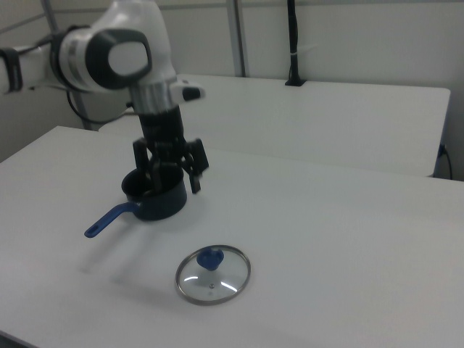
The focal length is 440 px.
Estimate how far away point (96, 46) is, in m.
0.640
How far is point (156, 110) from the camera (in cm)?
76.5
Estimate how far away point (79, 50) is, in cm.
65.0
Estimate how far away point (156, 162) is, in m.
0.848
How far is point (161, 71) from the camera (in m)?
0.738
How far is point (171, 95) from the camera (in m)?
0.754
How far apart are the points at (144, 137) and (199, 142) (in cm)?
10.0
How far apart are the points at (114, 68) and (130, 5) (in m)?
0.113
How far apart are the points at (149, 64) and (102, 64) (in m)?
0.086
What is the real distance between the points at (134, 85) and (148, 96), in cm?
3.2
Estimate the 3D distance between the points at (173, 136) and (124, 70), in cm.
16.1
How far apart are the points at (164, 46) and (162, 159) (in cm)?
20.9
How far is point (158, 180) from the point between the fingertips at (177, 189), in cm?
4.6
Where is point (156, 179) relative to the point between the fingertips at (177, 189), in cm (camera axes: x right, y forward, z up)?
-4.3, 1.0, 2.0
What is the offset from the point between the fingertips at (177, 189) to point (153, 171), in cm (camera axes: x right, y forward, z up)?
-4.7, 0.3, 3.5
